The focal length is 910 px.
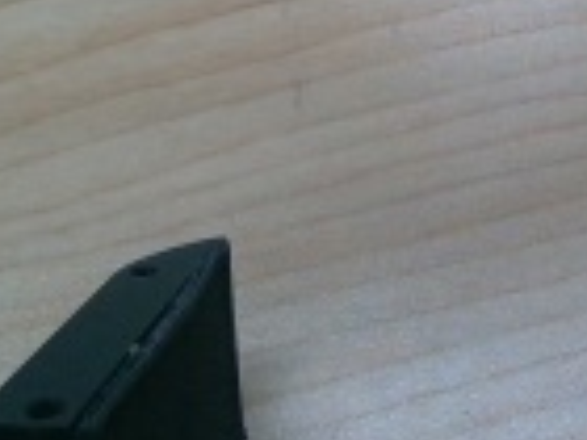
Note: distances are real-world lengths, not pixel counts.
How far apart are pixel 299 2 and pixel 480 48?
0.099 ft

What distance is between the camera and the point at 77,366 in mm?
75

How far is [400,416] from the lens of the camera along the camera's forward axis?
0.112 metres

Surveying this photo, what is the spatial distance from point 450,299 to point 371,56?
43mm

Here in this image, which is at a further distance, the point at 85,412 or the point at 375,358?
the point at 375,358

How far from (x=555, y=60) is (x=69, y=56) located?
0.074m

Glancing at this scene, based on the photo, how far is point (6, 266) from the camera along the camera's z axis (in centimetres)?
13.0

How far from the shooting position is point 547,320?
0.381 feet

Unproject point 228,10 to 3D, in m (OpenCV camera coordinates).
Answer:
(-0.009, -0.033, 0.150)

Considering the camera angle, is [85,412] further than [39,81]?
No

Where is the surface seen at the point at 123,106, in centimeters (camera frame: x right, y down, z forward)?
(-2.4, -1.7, 14.2)

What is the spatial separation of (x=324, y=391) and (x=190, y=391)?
34mm

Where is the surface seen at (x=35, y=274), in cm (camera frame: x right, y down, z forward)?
(-3.3, 0.7, 12.9)

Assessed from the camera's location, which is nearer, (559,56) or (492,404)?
(492,404)

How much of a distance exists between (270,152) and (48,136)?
0.106ft

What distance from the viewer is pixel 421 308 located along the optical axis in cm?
11.9

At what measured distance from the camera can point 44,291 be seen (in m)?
0.128

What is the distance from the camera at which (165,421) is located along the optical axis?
0.079 meters

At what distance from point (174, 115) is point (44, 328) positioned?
0.119 feet

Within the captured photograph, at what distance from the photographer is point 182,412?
8.2 centimetres

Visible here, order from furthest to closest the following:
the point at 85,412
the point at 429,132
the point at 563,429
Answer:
the point at 429,132 > the point at 563,429 > the point at 85,412

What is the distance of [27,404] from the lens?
0.070 metres

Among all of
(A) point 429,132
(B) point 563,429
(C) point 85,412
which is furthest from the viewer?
(A) point 429,132
